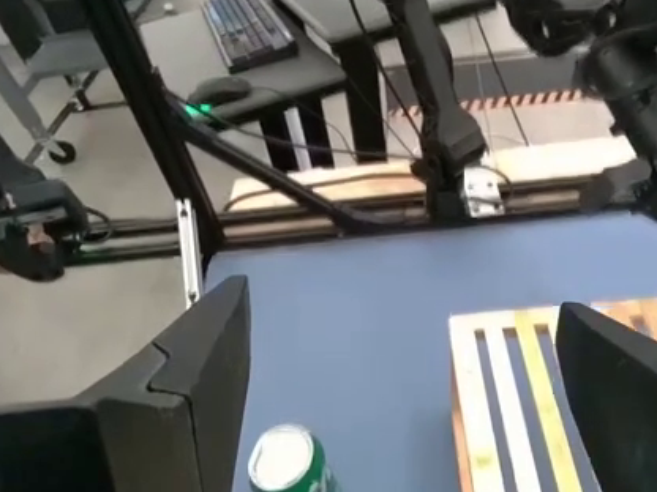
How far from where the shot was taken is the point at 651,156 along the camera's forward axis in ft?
1.221

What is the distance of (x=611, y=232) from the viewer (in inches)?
26.84

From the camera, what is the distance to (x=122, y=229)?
0.832 metres

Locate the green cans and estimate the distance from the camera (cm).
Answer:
(285, 473), 41.2 cm

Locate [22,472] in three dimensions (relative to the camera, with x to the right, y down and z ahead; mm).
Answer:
(-26, 20, 47)

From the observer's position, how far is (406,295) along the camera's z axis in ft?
2.206

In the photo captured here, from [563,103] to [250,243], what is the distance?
6.462ft

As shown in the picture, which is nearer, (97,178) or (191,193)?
(191,193)

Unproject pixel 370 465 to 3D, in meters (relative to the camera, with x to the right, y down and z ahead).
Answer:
(0.044, 0.226, 0.526)

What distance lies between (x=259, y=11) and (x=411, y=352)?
3.172 ft

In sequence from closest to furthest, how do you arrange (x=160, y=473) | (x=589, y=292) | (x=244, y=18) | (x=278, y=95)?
(x=160, y=473) < (x=589, y=292) < (x=278, y=95) < (x=244, y=18)

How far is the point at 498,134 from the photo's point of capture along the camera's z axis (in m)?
2.113

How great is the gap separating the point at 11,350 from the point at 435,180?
1714 millimetres

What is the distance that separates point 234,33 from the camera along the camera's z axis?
45.94 inches

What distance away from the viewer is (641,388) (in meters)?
0.071

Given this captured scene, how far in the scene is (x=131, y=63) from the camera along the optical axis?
591 mm

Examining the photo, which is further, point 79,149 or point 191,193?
point 79,149

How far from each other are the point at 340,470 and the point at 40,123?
2.659 metres
